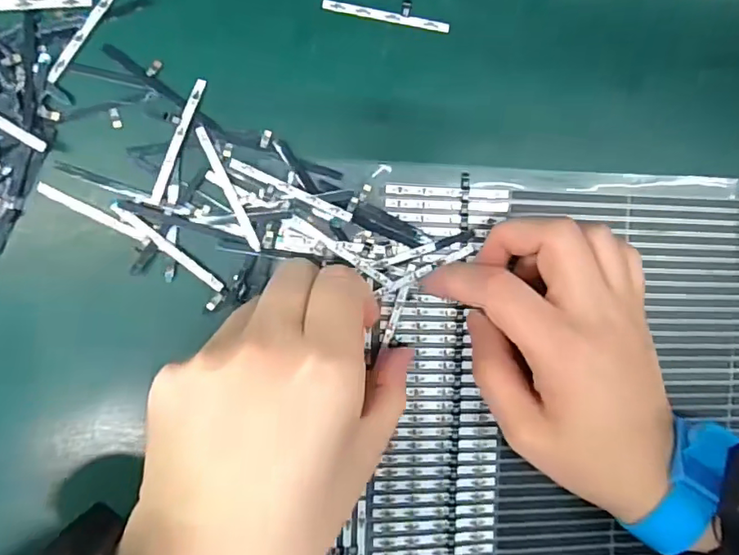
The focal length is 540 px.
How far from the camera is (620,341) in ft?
0.70

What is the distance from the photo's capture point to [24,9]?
23.5 cm

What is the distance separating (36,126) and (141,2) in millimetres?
70

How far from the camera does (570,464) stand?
23.0cm

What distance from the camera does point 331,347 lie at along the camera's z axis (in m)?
0.19

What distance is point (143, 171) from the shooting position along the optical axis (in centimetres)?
24.9

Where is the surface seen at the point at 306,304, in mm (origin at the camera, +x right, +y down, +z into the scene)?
(-23, 9, 210)

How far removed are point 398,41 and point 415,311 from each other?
0.425ft

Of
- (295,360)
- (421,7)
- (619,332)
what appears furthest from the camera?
(421,7)

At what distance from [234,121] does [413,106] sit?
0.274 ft

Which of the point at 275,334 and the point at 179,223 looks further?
the point at 179,223

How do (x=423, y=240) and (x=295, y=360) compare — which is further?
(x=423, y=240)

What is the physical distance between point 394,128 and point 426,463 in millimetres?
164

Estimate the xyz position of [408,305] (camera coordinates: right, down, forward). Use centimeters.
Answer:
(2.0, 1.2, 25.9)

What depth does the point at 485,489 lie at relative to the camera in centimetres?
27.4

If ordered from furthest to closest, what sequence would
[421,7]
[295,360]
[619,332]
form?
1. [421,7]
2. [619,332]
3. [295,360]

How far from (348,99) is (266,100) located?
0.04m

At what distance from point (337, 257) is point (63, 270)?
4.79 inches

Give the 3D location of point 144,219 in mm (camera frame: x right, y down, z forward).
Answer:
(-99, -27, 251)

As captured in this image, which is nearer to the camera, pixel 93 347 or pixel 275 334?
pixel 275 334

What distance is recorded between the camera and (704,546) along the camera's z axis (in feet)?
0.71

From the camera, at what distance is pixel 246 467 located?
0.19m

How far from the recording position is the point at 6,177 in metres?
0.25
